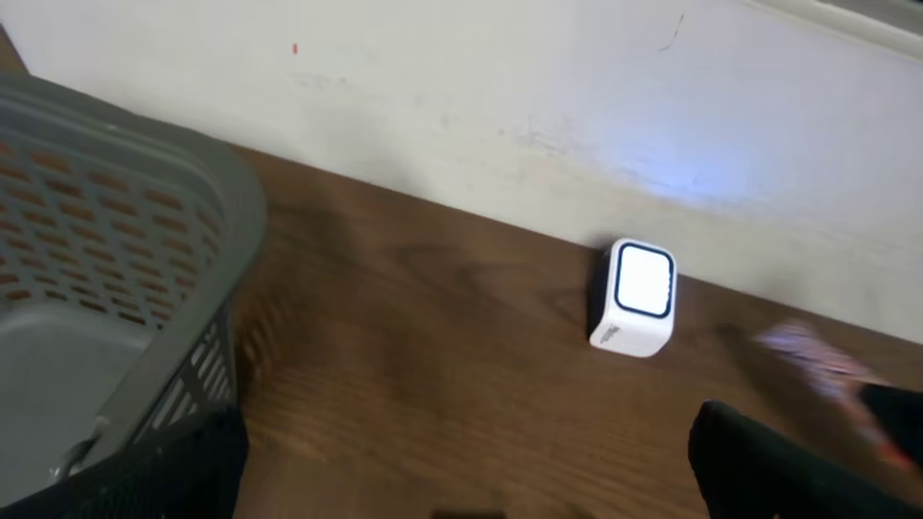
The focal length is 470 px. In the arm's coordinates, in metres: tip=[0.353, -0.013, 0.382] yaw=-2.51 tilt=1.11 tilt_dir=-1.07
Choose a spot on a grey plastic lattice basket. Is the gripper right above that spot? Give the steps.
Grey plastic lattice basket: pixel (133, 209)
Going straight down, the gripper lands: below the image
Gap right in the image ≈ -0.189 m
Gap up in the image ≈ 0.195 m
Image right, in the arm's axes = (cos(yaw), sin(yaw)) = (cos(-2.51), sin(-2.51)) = (-0.807, -0.590)
Image up, in the arm's axes = (-sin(yaw), cos(yaw)) = (0.590, -0.807)
Move = gap right · image right + gap up · image up = -0.189 · (-0.807, -0.590) + 0.195 · (0.590, -0.807) = (0.268, -0.046) m
Target = tip + move = (0.353, -0.013) + (0.268, -0.046) = (0.621, -0.059) m
Distance to move = √(0.268² + (-0.046)²) = 0.272 m
Lined up (within 0.02 m)? 0.272 ≥ 0.02, so no
